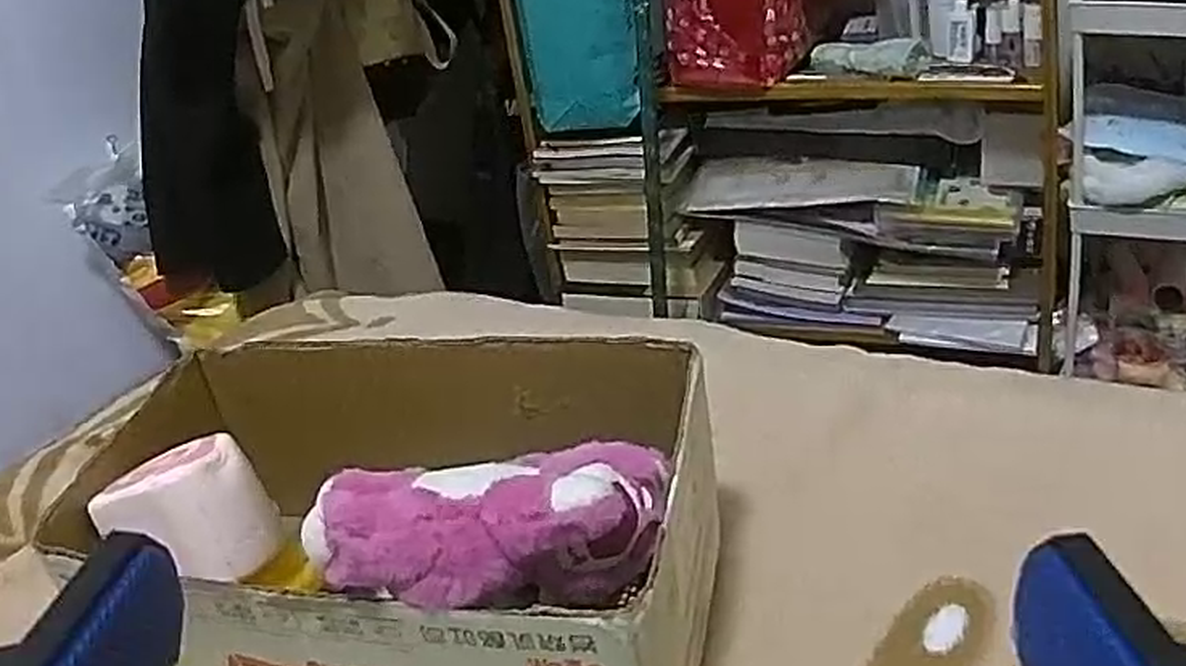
Q1. Need the pink bear plush's length.
A1. 110 millimeters.

Q2. Any idea how wide the pink bear plush is?
A2. 45 millimeters.

